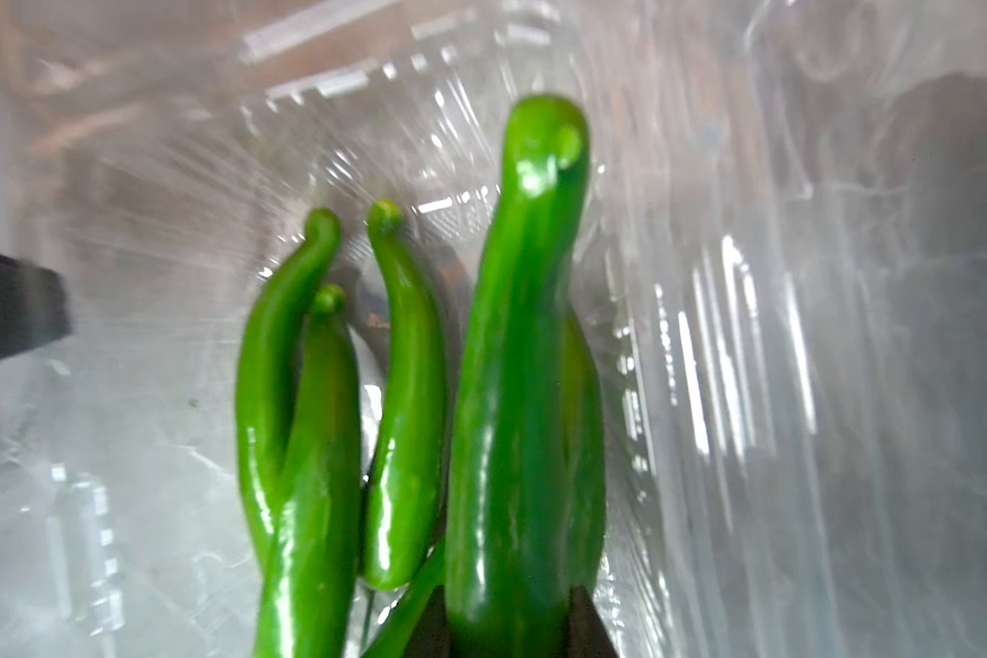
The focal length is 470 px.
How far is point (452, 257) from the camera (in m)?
0.143
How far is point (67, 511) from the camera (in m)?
0.170
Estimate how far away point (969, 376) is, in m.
0.119
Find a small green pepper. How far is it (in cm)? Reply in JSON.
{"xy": [311, 561], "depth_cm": 11.6}
